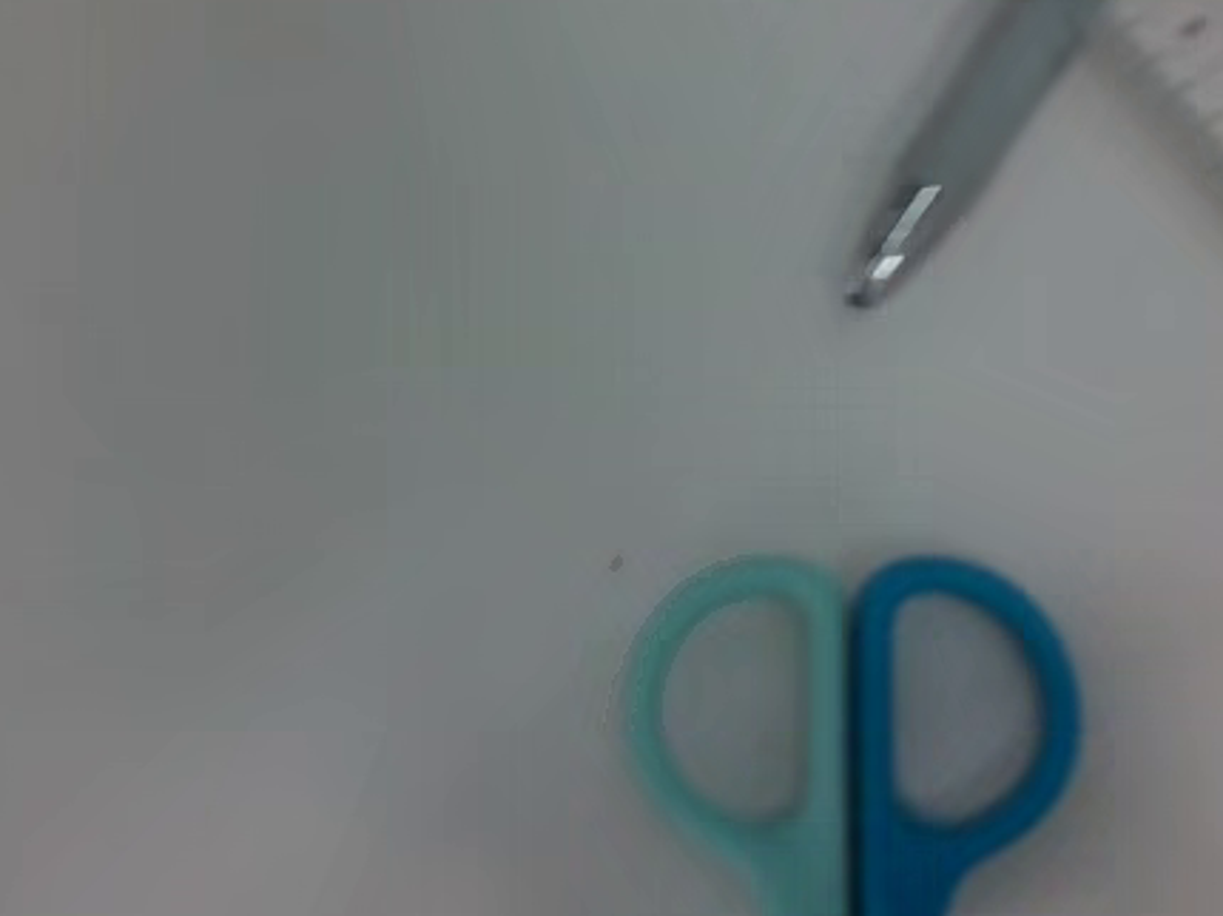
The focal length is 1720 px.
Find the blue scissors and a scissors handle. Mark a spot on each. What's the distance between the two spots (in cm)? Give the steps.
Blue scissors: at (857, 877), depth ≈ 20.0 cm
Scissors handle: at (792, 854), depth ≈ 20.1 cm
Offset across the image ≈ 0.8 cm
Depth offset = 20.1 - 20.0 = 0.1 cm
Straight-line distance = √(offset across the image² + depth offset²) = √(0.8² + 0.1²) = 0.8 cm
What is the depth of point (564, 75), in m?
0.221
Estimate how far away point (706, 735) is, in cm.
20.6
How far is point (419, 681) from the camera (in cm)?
20.9
